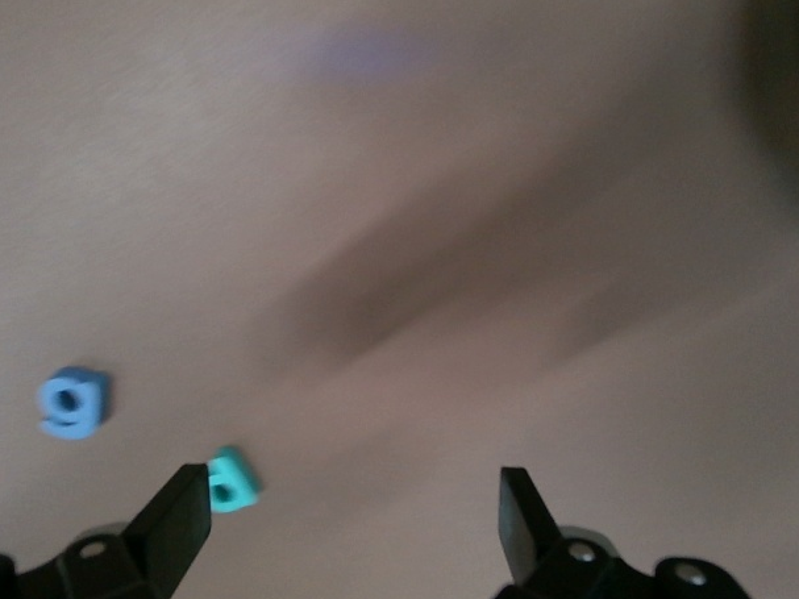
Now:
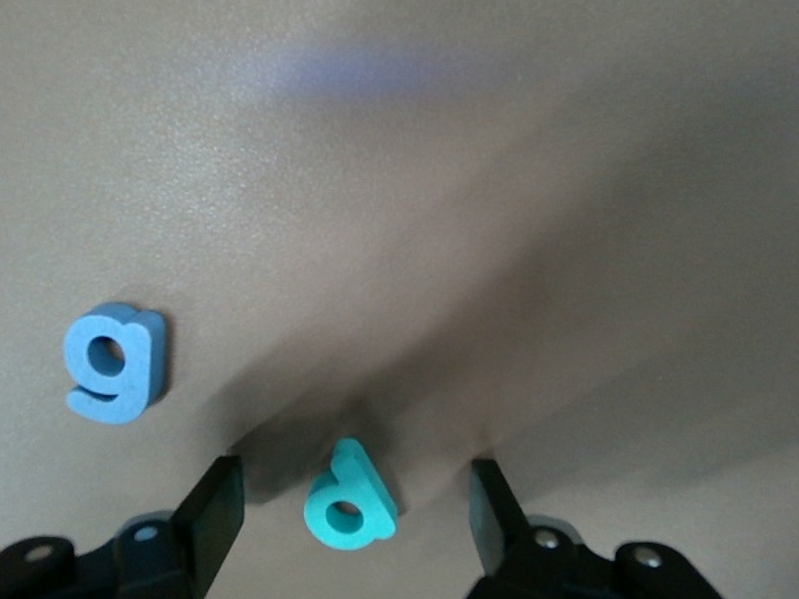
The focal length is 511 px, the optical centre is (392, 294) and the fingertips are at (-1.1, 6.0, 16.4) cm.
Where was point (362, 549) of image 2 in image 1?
[234, 511]
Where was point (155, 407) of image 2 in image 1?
[103, 427]
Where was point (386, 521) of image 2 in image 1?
[252, 495]
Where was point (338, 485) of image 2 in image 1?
[220, 474]
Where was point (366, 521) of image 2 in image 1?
[238, 495]
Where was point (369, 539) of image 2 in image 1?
[239, 505]
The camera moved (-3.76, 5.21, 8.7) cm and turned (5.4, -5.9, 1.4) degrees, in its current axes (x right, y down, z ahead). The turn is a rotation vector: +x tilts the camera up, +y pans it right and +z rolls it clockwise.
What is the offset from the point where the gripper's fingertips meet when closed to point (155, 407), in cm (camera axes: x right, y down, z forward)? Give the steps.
In image 1: (103, 427)
Lens distortion: small
With the camera's turn undone = (103, 427) rotated by (-5.4, 5.9, -1.4) degrees = (165, 478)
Shift in y = 478 - 407 = 71 px
Pixels from centre = 478 - 294 = 184 px
Depth = (focal length · move down - pixels from centre · move ahead) / shift = (511 · 5.21 - 184 · 8.7) / 71 = (2662.31 - 1600.8) / 71 = 1061.51 / 71 = 15.0 cm
Right of the camera = (x - centre x) · depth / focal length = (155 - 392) · 15.0 / 511 = -7.0 cm
Down from the camera = (y - centre y) · depth / focal length = (407 - 294) · 15.0 / 511 = 3.3 cm
From the fingertips = (right, down, depth) - fingertips = (-7.0, 3.3, 15.0) - (-1.1, 6.0, 16.4) = (-5.9, -2.7, -1.4) cm
Between the fingers? no
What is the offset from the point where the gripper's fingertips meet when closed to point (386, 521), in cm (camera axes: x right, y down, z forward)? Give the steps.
In image 1: (252, 495)
Lens distortion: small
With the camera's turn undone = (252, 495) rotated by (-5.4, 5.9, -1.4) degrees = (308, 550)
Shift in x = 308 - 386 = -78 px
Pixels from centre = 308 - 392 = -84 px
Depth = (focal length · move right - pixels from centre · move ahead) / shift = (511 · (-3.76) - (-84) · 8.7) / (-78) = (-1921.36 - (-730.8)) / (-78) = -1190.56 / (-78) = 15.3 cm
Right of the camera = (x - centre x) · depth / focal length = (386 - 392) · 15.3 / 511 = -0.2 cm
Down from the camera = (y - centre y) · depth / focal length = (521 - 294) · 15.3 / 511 = 6.8 cm
From the fingertips = (right, down, depth) - fingertips = (-0.2, 6.8, 15.3) - (-1.1, 6.0, 16.4) = (0.9, 0.8, -1.1) cm
Between the fingers? yes
